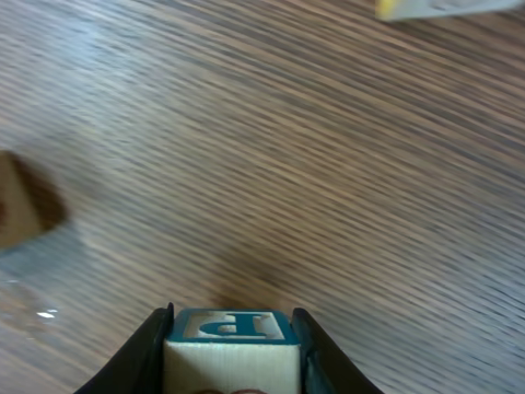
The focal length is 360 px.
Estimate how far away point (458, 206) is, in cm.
9.4
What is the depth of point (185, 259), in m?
0.11
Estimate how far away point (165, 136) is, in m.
0.10
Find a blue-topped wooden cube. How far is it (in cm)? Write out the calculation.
Location: (231, 346)
Edge pixels: (164, 351), (299, 351)
Apparent size = 299 - 164 = 135 px
Actual size ≈ 2.8 cm
Depth = focal length * actual size / apparent size = 360 * 2.8 / 135 = 7.5 cm
